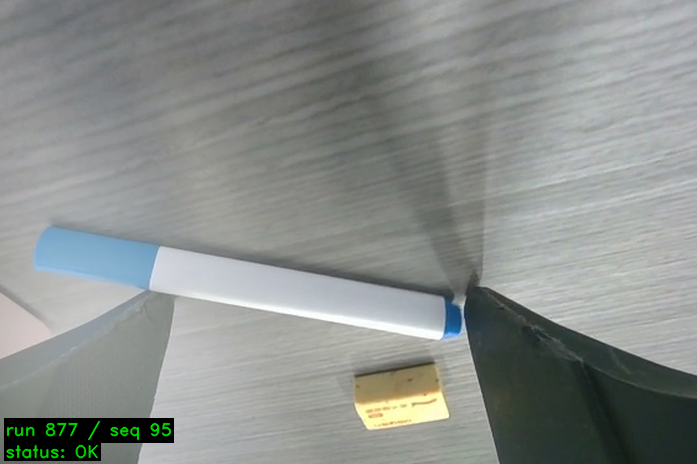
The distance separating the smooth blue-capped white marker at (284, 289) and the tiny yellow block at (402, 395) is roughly 0.067 m.
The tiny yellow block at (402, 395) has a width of 0.032 m.
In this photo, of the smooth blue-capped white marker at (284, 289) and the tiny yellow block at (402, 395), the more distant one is the tiny yellow block.
